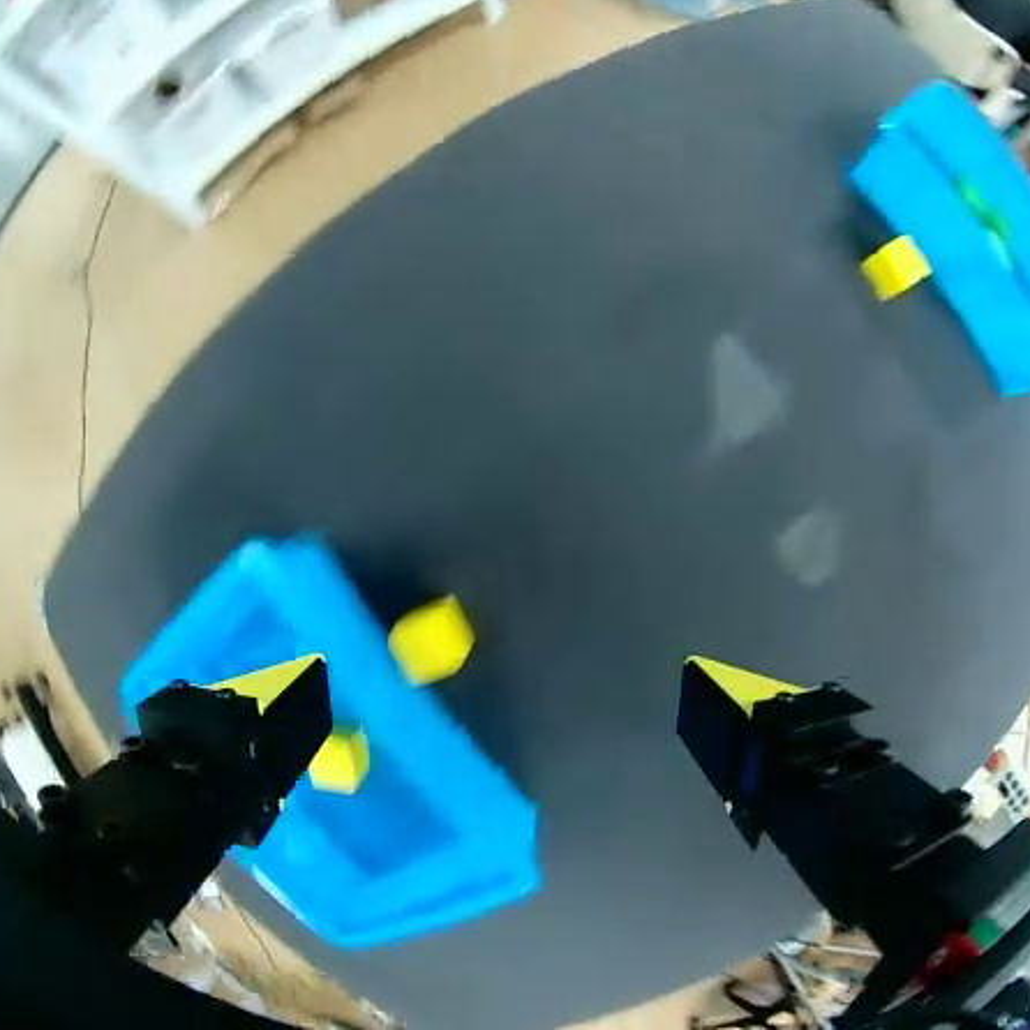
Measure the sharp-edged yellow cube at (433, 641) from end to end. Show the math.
Actual size ≈ 4.4 cm
Edges: (398, 659), (471, 623)
Size in pixels = sqrt((471 - 398)^2 + (659 - 623)^2) = 81 px
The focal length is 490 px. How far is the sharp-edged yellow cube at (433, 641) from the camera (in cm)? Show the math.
Distance = focal length * actual size / size in pixels = 490 * 4.4 / 81 = 26.6 cm
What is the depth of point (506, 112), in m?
0.268
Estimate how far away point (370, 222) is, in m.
0.277
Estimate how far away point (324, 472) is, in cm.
27.8
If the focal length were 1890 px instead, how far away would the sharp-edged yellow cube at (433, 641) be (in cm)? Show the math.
Distance = focal length * actual size / size in pixels = 1890 * 4.4 / 81 = 102.7 cm
